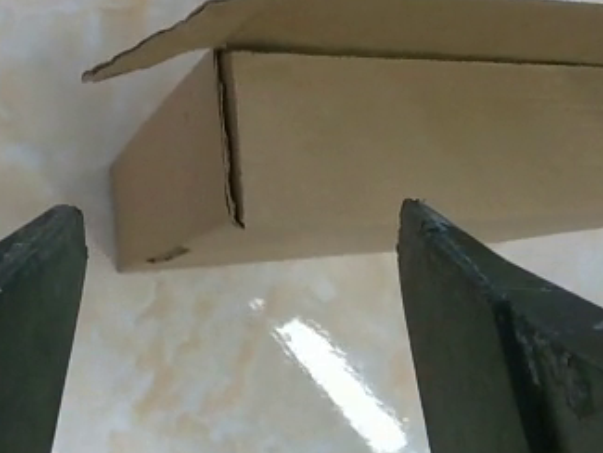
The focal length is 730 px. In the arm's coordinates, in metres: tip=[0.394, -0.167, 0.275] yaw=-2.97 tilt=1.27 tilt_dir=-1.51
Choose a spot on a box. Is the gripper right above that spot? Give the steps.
Box: pixel (333, 104)
Where the gripper would land: (83, 340)
Offset right in the image ≈ 0.055 m
Offset up in the image ≈ 0.061 m
Image right, in the arm's axes = (cos(yaw), sin(yaw)) = (cos(-2.97), sin(-2.97)) = (-0.985, -0.171)
Image up, in the arm's axes = (-sin(yaw), cos(yaw)) = (0.171, -0.985)
Move = offset right * image right + offset up * image up = 0.055 * (-0.985, -0.171) + 0.061 * (0.171, -0.985) = (-0.044, -0.069) m
New position = tip + move = (0.394, -0.167) + (-0.044, -0.069) = (0.350, -0.236) m
Distance to move = sqrt((-0.044)^2 + (-0.069)^2) = 0.082 m
Lined up (within 0.02 m)? 0.082 >= 0.02, so no
